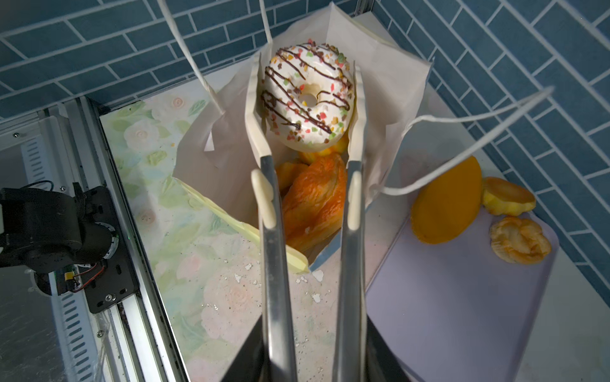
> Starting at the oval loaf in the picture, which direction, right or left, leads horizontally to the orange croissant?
Left.
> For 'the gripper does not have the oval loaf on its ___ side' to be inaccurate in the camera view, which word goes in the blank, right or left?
Right.
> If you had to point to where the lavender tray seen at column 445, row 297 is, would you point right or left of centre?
Right.
